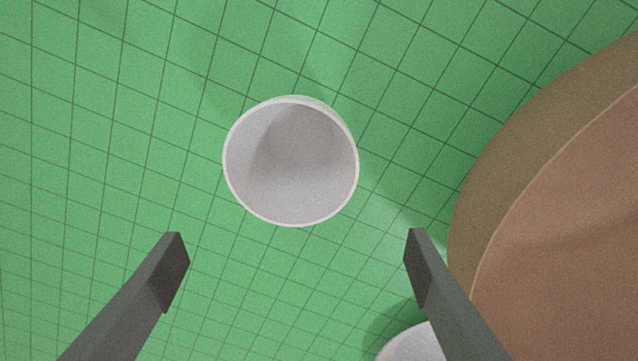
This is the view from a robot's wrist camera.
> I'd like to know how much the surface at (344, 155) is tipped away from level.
77°.
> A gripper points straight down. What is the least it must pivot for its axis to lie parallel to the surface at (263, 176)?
12°.
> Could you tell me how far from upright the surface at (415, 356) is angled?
90°.
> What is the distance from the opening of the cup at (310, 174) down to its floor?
6.1 centimetres.
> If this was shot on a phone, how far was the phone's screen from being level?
24°.
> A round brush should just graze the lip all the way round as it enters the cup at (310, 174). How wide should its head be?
7.0 centimetres.
